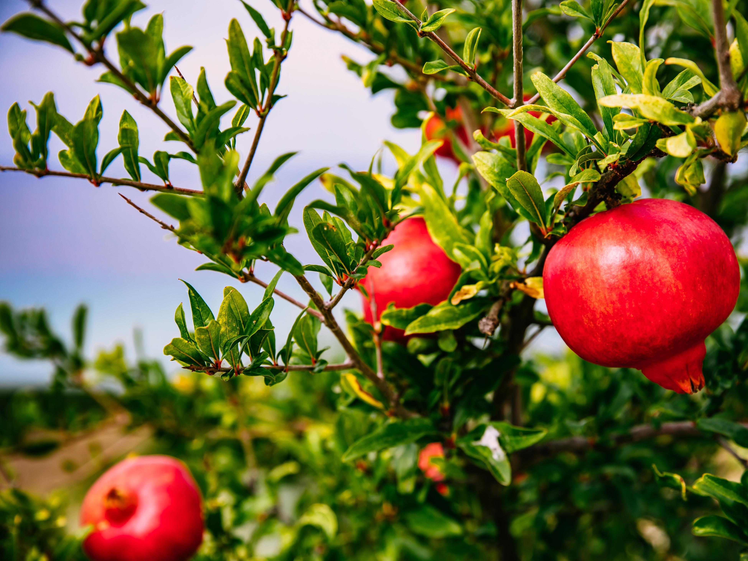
The ripe red pomegranate at <643, 289> or the tree branch at <353, 352>: which one is nearer the camera? -> ripe red pomegranate
The green leaf at <650, 108> or the spot at <415, 253>: which one is nearer the camera? -> green leaf at <650, 108>
The thin twig at <271, 368> or the spot at <385, 45>: which one is nearer the camera? -> thin twig at <271, 368>
Depth reading at the spot at <645, 303> (inches)? Digits only. -> 11.6
From where this photo was taken, how far away is the spot at <660, 299> (inches)? Digits only. -> 11.6
